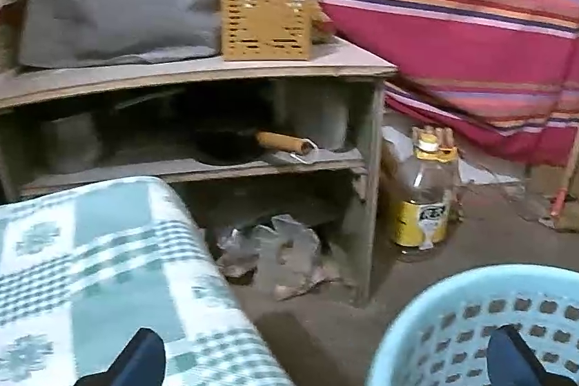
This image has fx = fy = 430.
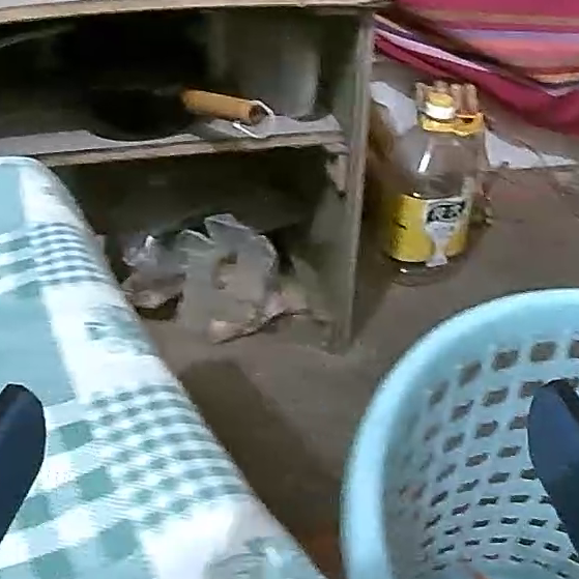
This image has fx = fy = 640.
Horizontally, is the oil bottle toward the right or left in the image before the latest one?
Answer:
Right
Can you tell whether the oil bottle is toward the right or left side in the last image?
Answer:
Right
